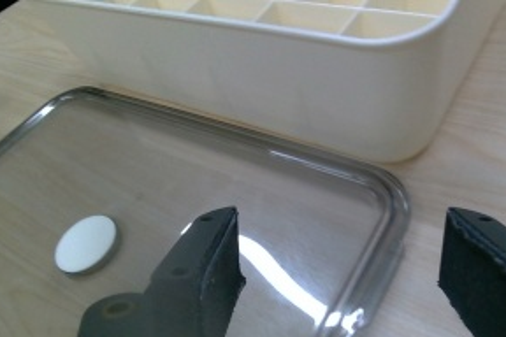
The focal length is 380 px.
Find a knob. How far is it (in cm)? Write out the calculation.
Pixel: (86, 243)
Edge pixels: (61, 269), (110, 220)
Size in the image = √((110 - 61)² + (269 - 220)²) = 69 px
Actual size ≈ 3.5 cm
Depth = focal length × actual size / size in the image = 380 × 3.5 / 69 = 19.3 cm
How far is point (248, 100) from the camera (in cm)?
21.3
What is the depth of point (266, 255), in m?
0.185
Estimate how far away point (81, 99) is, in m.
0.303
